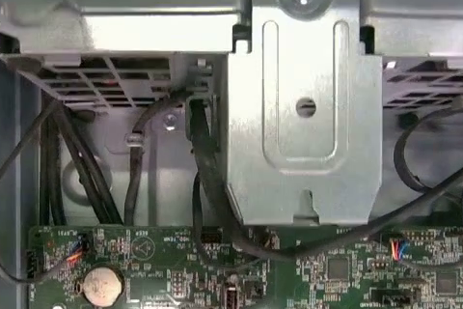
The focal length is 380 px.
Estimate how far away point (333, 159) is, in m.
0.117
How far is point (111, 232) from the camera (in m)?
0.201
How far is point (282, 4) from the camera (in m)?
0.117
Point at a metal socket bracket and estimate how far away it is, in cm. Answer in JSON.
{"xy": [303, 99], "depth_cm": 11.8}
